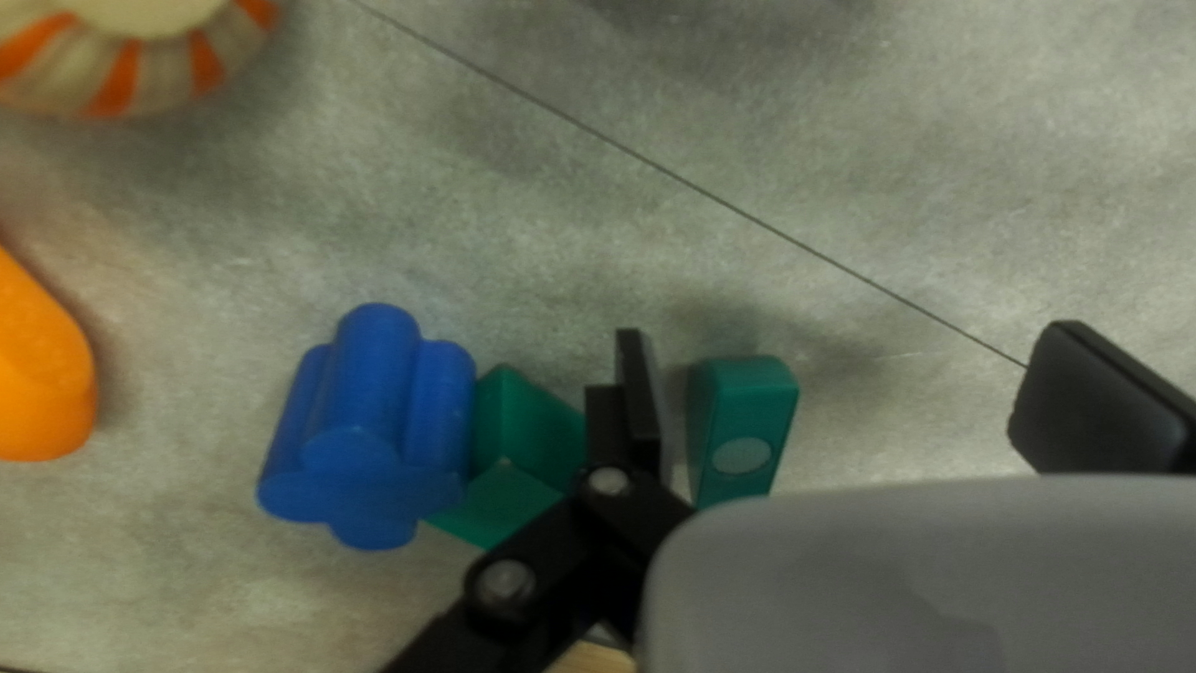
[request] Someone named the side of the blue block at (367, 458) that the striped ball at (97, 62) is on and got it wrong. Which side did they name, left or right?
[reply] right
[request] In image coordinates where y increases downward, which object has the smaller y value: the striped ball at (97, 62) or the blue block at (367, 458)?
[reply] the striped ball
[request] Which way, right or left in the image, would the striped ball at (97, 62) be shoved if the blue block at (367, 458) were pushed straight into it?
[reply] left
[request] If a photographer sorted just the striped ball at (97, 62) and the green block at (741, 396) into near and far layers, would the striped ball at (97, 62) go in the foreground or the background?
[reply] the foreground
